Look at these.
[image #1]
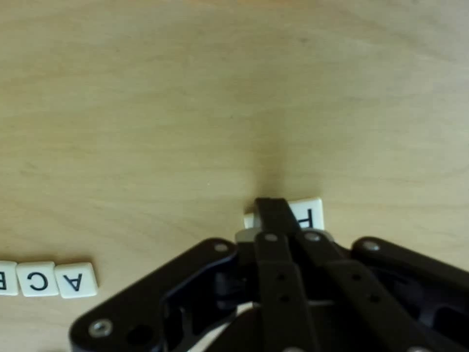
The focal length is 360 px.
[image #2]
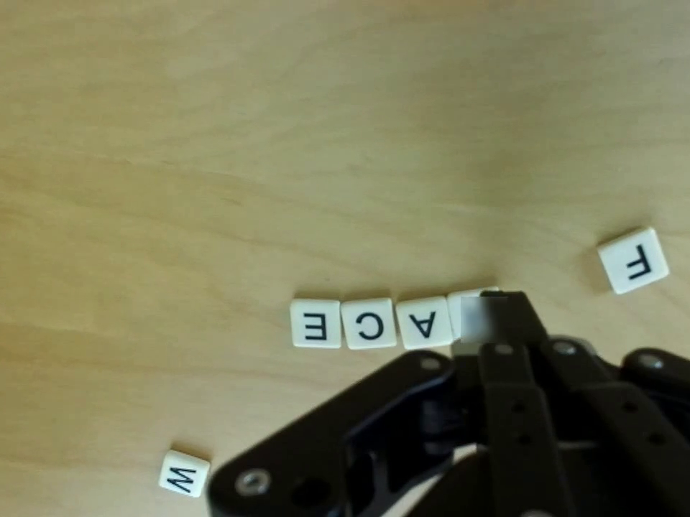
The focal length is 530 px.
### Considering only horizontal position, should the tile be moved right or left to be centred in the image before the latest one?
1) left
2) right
2

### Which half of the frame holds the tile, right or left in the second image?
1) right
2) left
1

